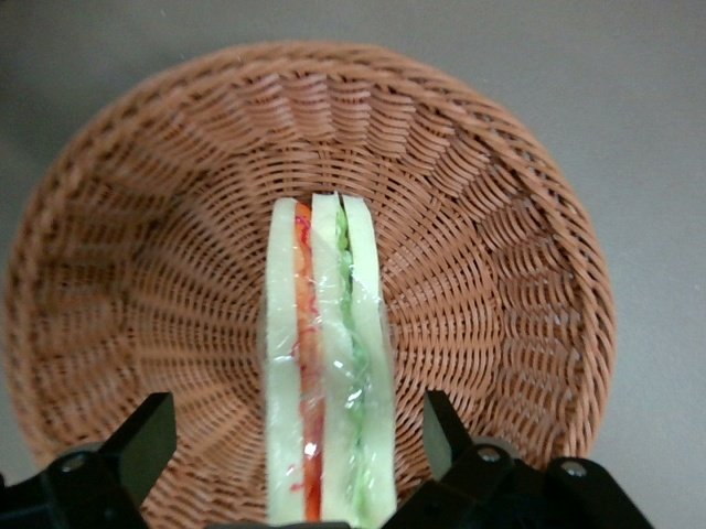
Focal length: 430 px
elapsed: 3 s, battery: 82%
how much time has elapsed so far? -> 3 s
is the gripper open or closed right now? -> it's open
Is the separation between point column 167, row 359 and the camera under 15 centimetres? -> No.
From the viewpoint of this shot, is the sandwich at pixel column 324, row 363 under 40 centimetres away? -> Yes.
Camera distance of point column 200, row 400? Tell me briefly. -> It's 25.5 centimetres away.
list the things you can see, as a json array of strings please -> ["wicker basket", "wrapped sandwich", "black gripper fingers", "grey surface"]
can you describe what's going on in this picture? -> a round woven basket sits on a plain grey surface, seen from above. inside it is a sandwich in clear plastic wrap, with white bread and layers of red and green filling. two black gripper fingers reach in from the bottom of the view, one on each side of the sandwich.
